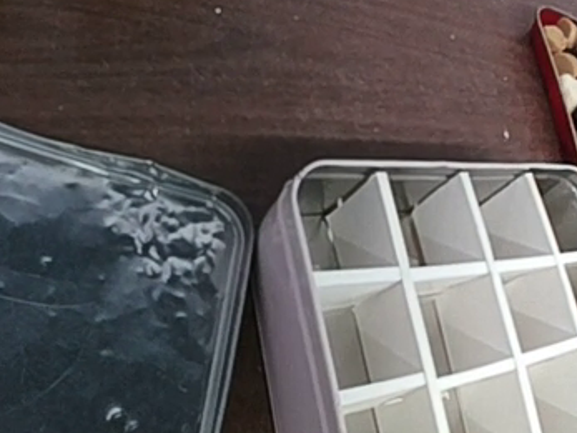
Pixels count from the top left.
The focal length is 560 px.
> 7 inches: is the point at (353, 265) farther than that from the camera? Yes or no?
yes
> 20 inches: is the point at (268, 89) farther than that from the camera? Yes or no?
no
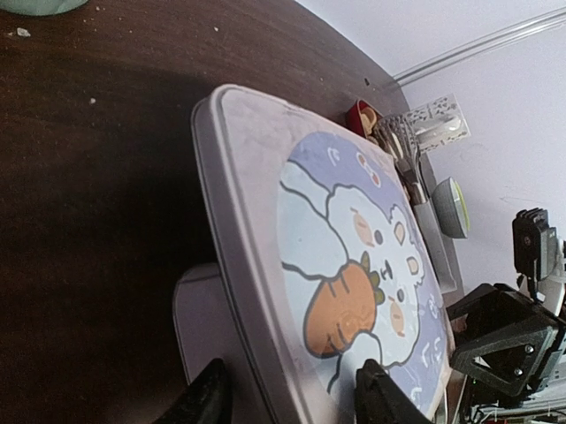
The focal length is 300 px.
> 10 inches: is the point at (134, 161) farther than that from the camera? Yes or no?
no
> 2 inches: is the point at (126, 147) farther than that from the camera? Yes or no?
yes
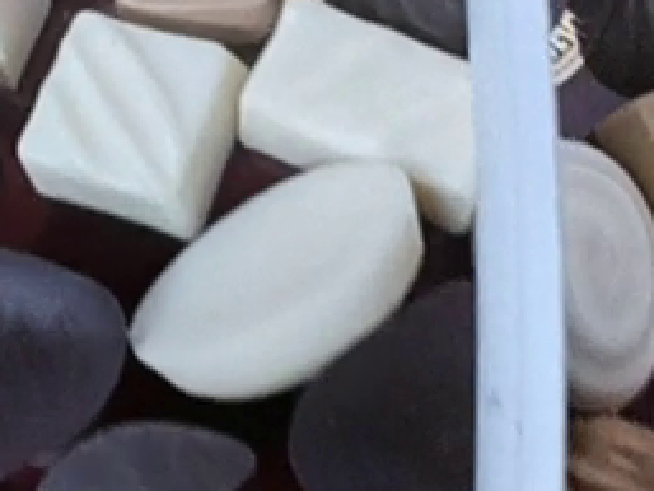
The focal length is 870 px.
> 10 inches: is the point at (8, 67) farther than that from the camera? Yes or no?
no
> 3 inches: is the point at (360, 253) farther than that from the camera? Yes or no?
yes
